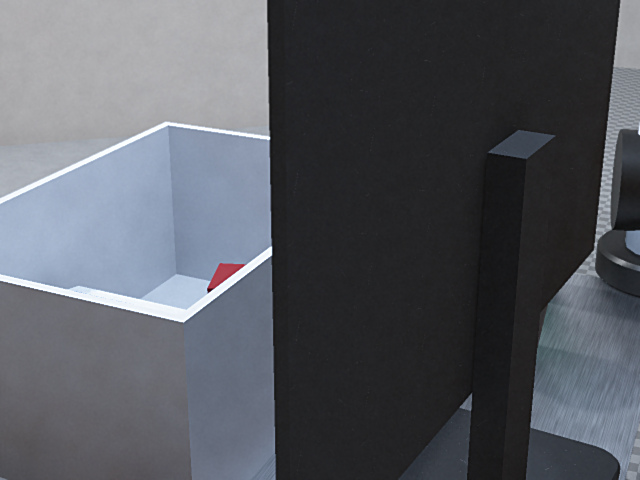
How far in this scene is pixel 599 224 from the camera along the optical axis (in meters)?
1.304

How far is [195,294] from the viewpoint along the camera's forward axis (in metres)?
1.113

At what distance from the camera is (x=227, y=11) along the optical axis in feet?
12.605

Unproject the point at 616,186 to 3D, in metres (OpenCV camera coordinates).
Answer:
(0.310, -0.056, 1.124)

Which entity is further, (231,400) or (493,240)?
(231,400)

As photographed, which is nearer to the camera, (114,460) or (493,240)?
(493,240)

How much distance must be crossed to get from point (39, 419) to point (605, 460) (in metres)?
0.426

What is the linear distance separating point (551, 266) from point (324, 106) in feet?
1.378

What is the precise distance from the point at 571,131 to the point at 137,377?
370 millimetres

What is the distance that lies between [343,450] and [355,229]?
0.393 feet

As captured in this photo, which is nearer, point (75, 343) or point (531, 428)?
point (75, 343)

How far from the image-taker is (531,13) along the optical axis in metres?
0.681

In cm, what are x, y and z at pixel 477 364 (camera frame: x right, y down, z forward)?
(10.4, 8.2, 70.9)

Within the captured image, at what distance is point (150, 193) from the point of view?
42.81 inches

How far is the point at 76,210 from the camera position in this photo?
981mm

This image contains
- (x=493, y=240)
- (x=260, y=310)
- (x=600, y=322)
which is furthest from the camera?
(x=600, y=322)

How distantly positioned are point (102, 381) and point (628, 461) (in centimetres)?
41.1

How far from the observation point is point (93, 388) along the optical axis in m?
0.742

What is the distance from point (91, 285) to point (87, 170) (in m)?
0.113

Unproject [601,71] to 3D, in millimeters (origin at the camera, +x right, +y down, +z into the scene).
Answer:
(225, -134, 857)

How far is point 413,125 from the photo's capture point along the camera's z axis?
553mm

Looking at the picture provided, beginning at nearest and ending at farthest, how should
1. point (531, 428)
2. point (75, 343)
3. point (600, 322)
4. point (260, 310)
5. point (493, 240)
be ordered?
1. point (493, 240)
2. point (75, 343)
3. point (260, 310)
4. point (531, 428)
5. point (600, 322)

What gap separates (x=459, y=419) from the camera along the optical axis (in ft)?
2.877
